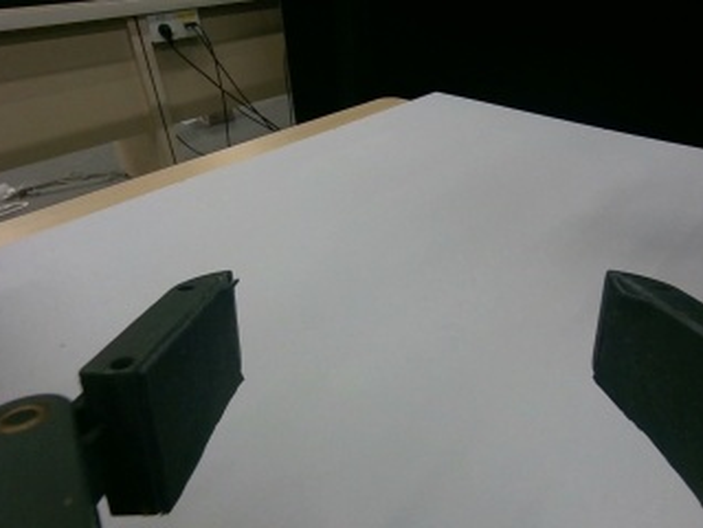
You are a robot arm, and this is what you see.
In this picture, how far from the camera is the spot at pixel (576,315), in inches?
11.2 inches
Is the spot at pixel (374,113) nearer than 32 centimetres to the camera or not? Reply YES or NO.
NO
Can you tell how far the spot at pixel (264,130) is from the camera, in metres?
1.973 metres
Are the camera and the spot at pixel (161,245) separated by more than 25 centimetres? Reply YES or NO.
YES
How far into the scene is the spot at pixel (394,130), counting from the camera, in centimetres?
55.9 centimetres
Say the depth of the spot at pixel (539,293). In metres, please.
0.302 metres
